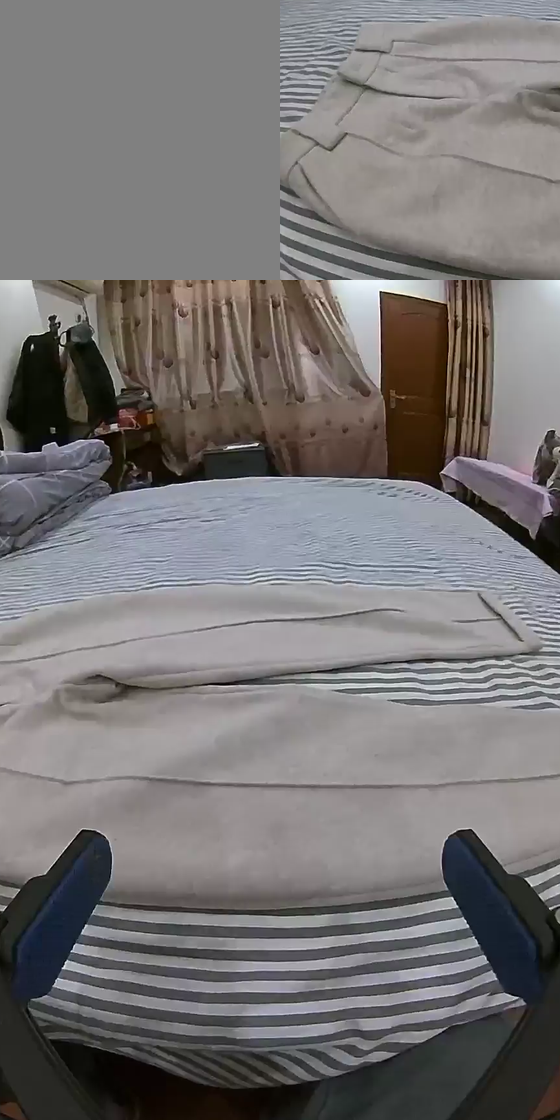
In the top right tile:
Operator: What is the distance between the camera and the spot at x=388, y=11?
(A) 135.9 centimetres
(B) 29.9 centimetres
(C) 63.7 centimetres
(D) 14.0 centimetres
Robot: (C) 63.7 centimetres
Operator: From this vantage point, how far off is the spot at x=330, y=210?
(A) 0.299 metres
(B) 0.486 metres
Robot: (A) 0.299 metres
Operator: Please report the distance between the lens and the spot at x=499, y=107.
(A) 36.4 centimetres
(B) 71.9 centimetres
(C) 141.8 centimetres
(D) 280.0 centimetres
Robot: (A) 36.4 centimetres
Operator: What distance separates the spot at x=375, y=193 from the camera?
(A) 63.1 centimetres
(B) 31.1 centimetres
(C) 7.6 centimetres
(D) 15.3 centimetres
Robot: (B) 31.1 centimetres
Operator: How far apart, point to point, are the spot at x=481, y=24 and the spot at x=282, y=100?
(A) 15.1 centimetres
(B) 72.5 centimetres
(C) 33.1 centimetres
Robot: (C) 33.1 centimetres
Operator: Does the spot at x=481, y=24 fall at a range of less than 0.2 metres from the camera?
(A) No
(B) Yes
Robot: (A) No
